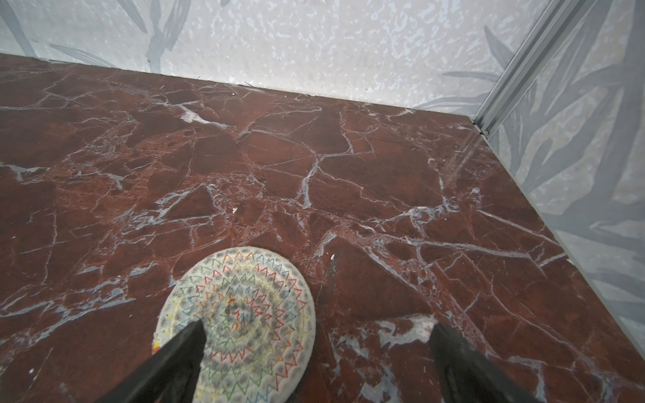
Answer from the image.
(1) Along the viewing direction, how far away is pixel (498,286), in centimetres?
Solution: 20.2 cm.
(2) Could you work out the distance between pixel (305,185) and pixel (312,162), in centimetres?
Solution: 3.8 cm.
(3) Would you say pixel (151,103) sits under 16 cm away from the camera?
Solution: No.
